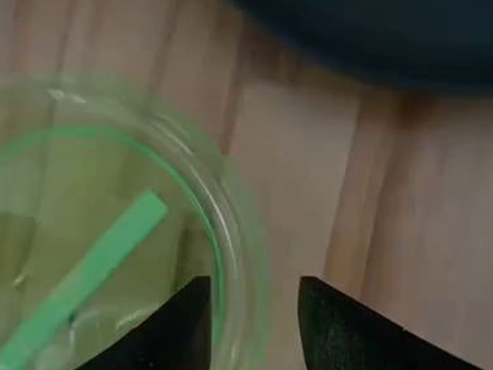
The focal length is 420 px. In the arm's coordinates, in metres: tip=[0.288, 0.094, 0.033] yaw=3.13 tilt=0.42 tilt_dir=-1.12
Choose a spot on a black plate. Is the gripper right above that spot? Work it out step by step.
Black plate: at (481, 40)
Spot straight below the gripper: (275, 282)
Error right in the image ≈ 0.064 m
Error up in the image ≈ 0.076 m
Image right, in the arm's axes = (cos(yaw), sin(yaw)) = (cos(3.13), sin(3.13)) = (-1.000, 0.012)
Image up, in the arm's axes = (-sin(yaw), cos(yaw)) = (-0.012, -1.000)
Move = error right * image right + error up * image up = 0.064 * (-1.000, 0.012) + 0.076 * (-0.012, -1.000) = (-0.065, -0.075) m
New position = tip + move = (0.288, 0.094) + (-0.065, -0.075) = (0.223, 0.019) m
Length of the move = sqrt((-0.065)^2 + (-0.075)^2) = 0.099 m
Lined up (within 0.02 m)? 0.099 >= 0.02, so no
